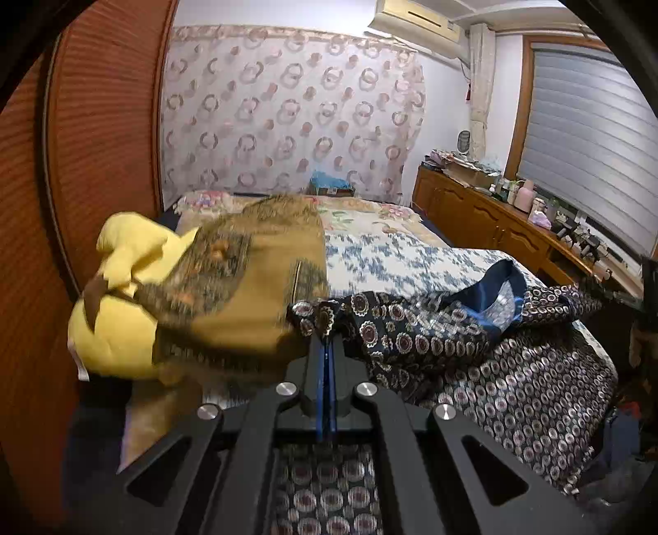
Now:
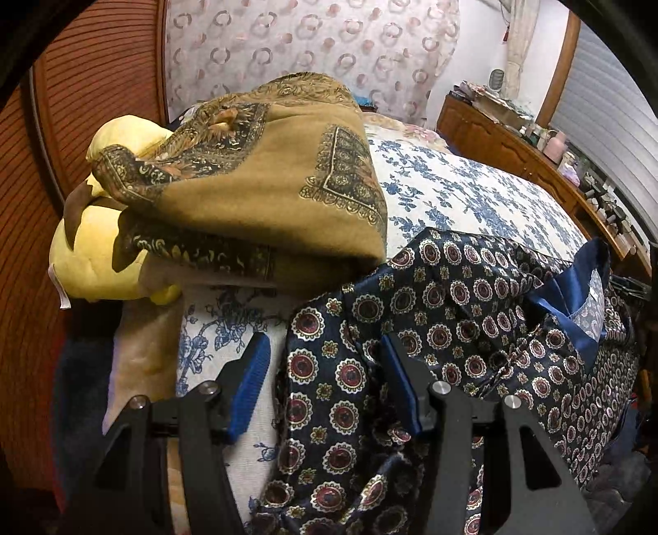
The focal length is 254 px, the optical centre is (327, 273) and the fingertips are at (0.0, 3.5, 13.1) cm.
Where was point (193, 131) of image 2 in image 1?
[195, 256]
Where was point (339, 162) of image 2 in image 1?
[299, 296]
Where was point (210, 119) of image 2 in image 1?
[208, 246]
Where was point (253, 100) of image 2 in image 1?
[238, 225]
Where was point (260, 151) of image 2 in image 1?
[246, 283]
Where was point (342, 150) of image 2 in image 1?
[301, 286]
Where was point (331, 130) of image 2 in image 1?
[295, 266]
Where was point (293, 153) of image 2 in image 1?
[269, 287]
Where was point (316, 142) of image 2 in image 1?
[284, 278]
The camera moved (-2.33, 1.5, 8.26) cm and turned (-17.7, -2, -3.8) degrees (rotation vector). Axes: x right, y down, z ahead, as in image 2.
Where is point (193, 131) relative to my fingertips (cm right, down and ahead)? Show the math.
Same point in image 1: (195, 256)
Lens distortion: too large to triangulate
Estimated depth ≈ 18.8 cm
Right of the camera ≈ -12.8 cm
Down from the camera ≈ -13.6 cm
From the fingertips = (right, down, depth) − fingertips = (-12.8, -13.6, 18.8) − (0.0, 3.5, 13.1) = (-12.8, -17.1, 5.7) cm
Between the fingers? no
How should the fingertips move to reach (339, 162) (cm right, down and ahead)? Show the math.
Same point in image 1: (299, 296)
Lens distortion: too large to triangulate
Estimated depth ≈ 13.6 cm
Right of the camera ≈ 0.7 cm
Down from the camera ≈ -6.4 cm
From the fingertips = (right, down, depth) − fingertips = (0.7, -6.4, 13.6) − (0.0, 3.5, 13.1) = (0.7, -9.9, 0.5) cm
Between the fingers? no
